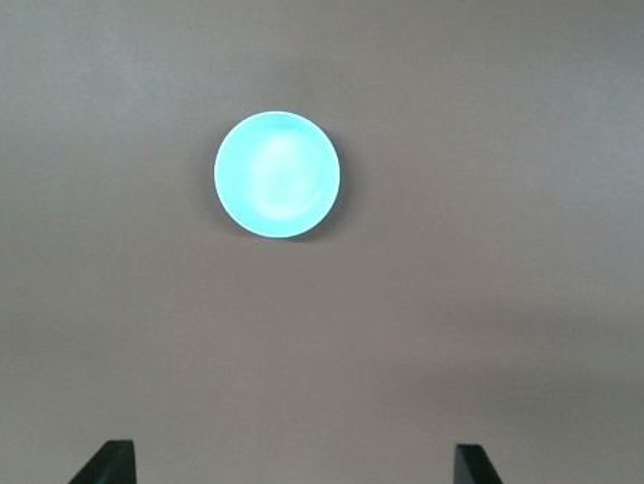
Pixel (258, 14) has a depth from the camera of 54.7 cm.
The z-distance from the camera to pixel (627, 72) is 54.0 cm.
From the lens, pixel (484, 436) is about 59.8 cm away.
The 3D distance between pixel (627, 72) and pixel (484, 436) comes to 41.1 cm.
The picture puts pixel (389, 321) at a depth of 58.4 cm.
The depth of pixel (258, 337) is 59.3 cm.
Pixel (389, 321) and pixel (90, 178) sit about 34.9 cm from each other.
